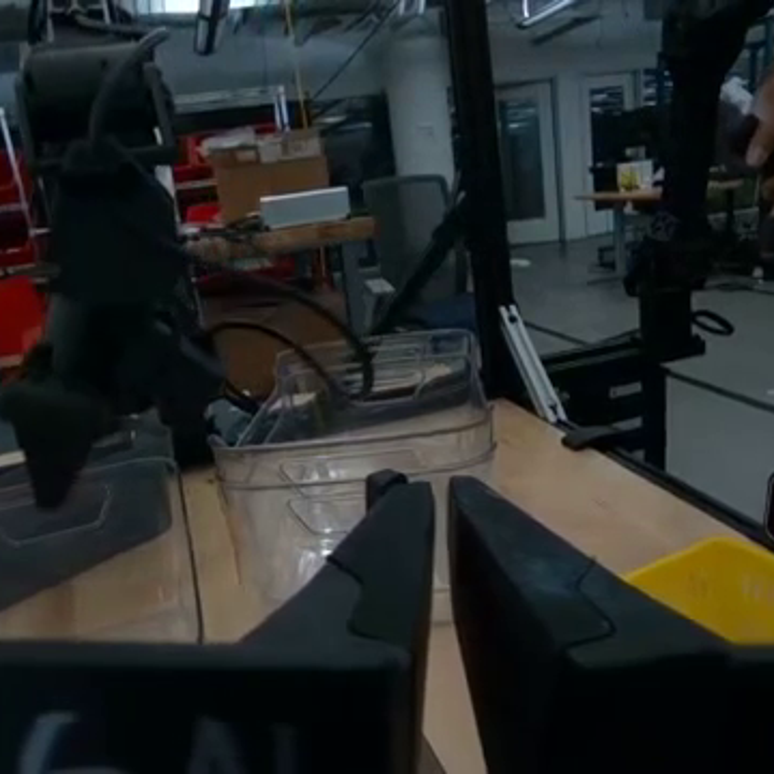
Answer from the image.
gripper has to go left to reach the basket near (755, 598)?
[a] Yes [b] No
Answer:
[b] No
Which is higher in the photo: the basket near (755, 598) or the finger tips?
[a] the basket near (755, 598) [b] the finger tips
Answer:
[b] the finger tips
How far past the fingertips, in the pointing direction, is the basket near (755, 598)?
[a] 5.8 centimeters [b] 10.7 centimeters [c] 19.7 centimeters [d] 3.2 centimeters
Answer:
[c] 19.7 centimeters
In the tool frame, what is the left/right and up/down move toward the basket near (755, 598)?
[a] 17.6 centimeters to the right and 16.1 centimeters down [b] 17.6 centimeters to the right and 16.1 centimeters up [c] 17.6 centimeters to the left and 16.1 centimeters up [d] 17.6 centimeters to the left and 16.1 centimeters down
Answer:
[a] 17.6 centimeters to the right and 16.1 centimeters down
